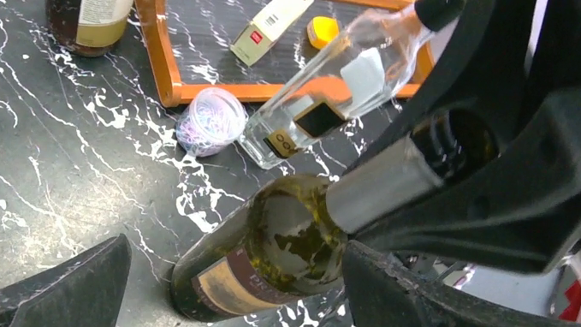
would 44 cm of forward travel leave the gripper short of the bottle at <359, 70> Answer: no
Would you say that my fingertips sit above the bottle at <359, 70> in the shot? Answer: no
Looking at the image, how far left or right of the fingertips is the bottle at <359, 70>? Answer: right 9.7 cm
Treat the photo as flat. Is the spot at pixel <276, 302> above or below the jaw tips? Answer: below
